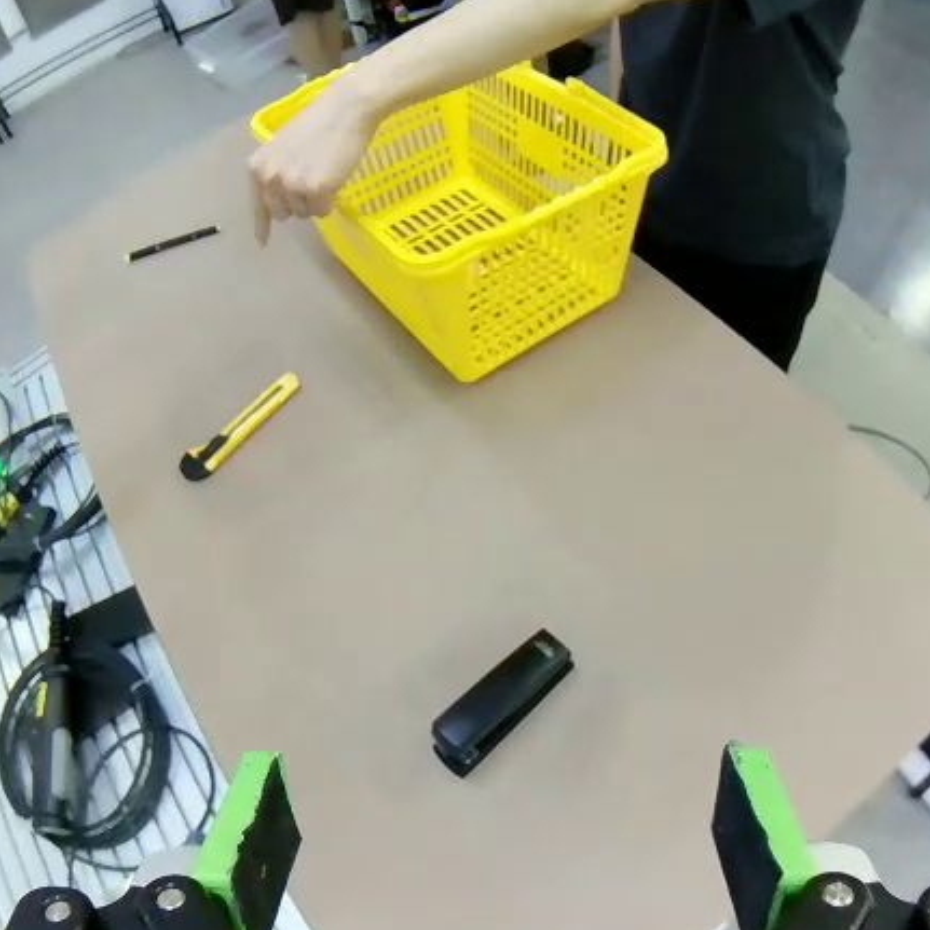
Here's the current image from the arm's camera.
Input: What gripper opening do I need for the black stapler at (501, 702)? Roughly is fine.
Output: The black stapler at (501, 702) measures 0.04 m across.
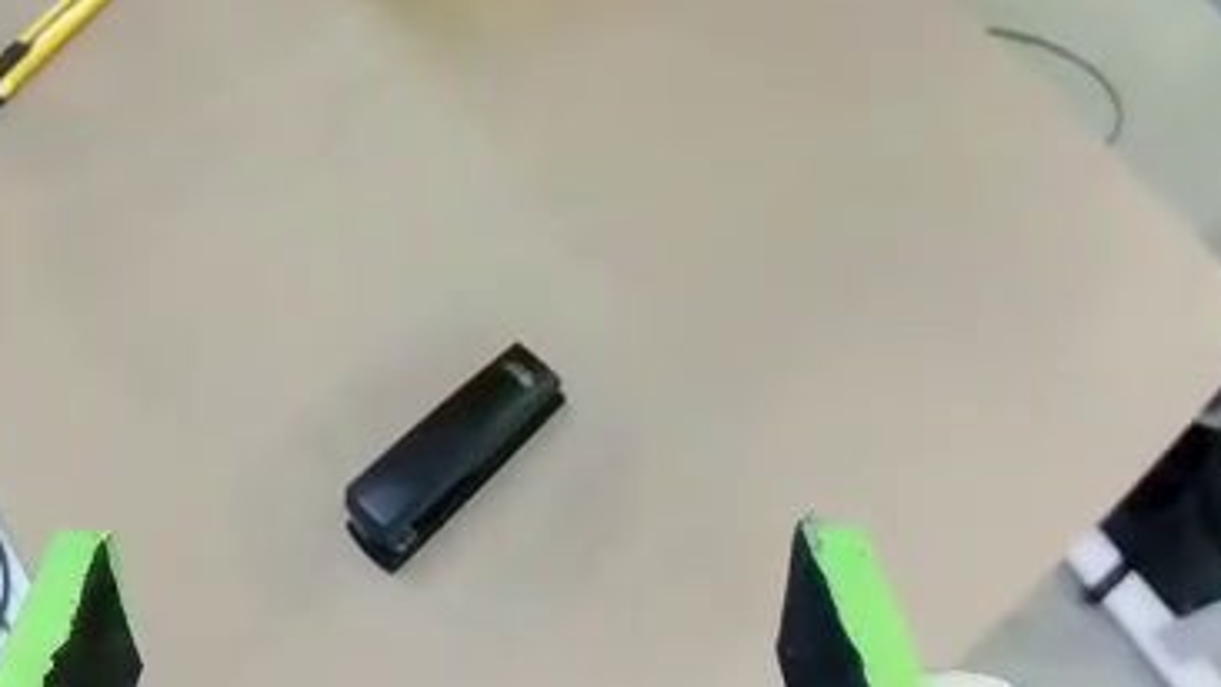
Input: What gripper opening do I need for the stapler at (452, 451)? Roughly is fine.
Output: The stapler at (452, 451) measures 0.04 m across.
